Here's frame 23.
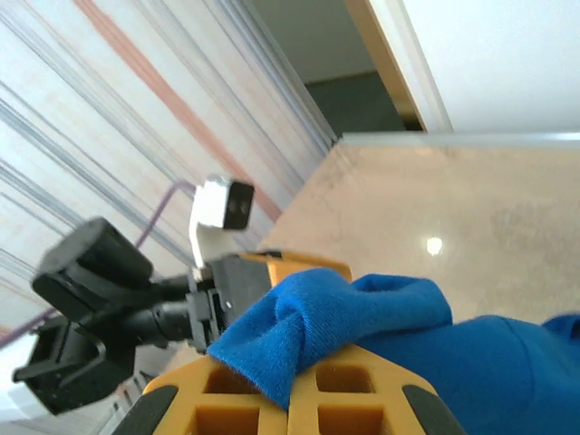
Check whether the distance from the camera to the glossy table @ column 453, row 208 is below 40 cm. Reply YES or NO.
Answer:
NO
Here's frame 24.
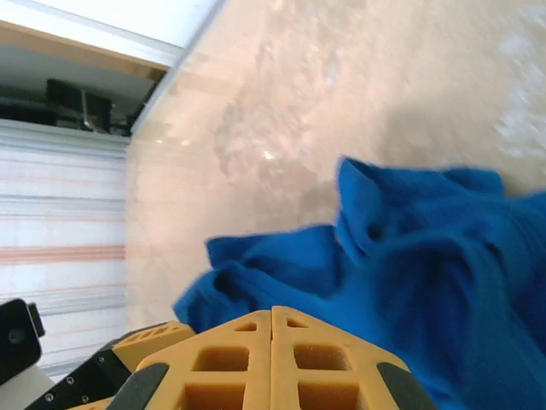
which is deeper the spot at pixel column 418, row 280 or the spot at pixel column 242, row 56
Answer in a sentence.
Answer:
Comparing the spot at pixel column 242, row 56 and the spot at pixel column 418, row 280, the more distant object is the spot at pixel column 242, row 56.
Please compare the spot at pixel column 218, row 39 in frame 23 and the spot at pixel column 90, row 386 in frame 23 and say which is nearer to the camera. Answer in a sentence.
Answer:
Of the spot at pixel column 218, row 39 in frame 23 and the spot at pixel column 90, row 386 in frame 23, nearest the camera position is the spot at pixel column 90, row 386 in frame 23.
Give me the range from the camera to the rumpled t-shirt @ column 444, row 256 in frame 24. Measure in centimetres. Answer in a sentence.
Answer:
Measured from the camera, the rumpled t-shirt @ column 444, row 256 in frame 24 is 13.1 cm away.
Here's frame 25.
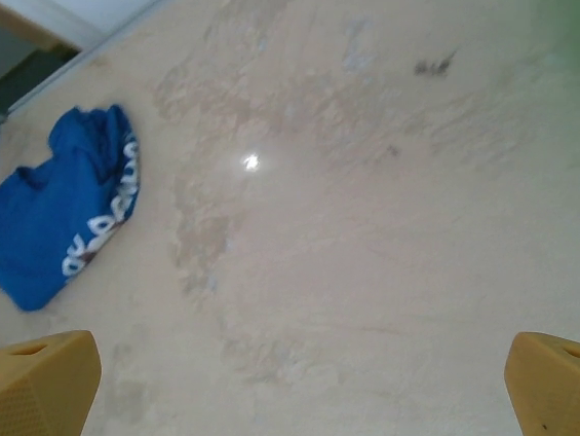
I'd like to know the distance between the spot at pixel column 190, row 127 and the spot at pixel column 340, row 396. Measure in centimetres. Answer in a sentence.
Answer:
distance from the spot at pixel column 190, row 127 to the spot at pixel column 340, row 396 is roughly 33.0 cm
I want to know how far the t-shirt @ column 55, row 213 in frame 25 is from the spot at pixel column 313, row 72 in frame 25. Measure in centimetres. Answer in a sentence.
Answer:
The t-shirt @ column 55, row 213 in frame 25 and the spot at pixel column 313, row 72 in frame 25 are 35.7 cm apart.
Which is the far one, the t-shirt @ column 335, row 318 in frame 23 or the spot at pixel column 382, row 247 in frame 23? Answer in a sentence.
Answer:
Given the t-shirt @ column 335, row 318 in frame 23 and the spot at pixel column 382, row 247 in frame 23, the farther one from the lens is the spot at pixel column 382, row 247 in frame 23.
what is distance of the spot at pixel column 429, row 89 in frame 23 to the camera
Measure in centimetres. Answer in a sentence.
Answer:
The estimated depth of the spot at pixel column 429, row 89 in frame 23 from the camera is 73.5 cm.
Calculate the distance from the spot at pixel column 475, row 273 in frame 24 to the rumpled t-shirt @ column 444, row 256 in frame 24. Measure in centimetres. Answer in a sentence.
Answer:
The estimated distance from the rumpled t-shirt @ column 444, row 256 in frame 24 to the spot at pixel column 475, row 273 in frame 24 is 1.8 cm.
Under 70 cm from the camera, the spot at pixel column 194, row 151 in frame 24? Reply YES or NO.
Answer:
YES
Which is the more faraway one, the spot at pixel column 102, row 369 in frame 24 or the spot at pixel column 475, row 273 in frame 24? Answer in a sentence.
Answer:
Between the spot at pixel column 102, row 369 in frame 24 and the spot at pixel column 475, row 273 in frame 24, the one lying at greater depth is the spot at pixel column 102, row 369 in frame 24.
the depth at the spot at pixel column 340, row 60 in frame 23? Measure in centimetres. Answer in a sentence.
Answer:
From where the picture was taken, the spot at pixel column 340, row 60 in frame 23 is about 294.5 cm away.
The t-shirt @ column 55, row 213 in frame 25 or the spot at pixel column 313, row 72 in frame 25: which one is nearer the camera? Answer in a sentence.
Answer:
From the camera's viewpoint, the closer of the t-shirt @ column 55, row 213 in frame 25 and the spot at pixel column 313, row 72 in frame 25 is the spot at pixel column 313, row 72 in frame 25.
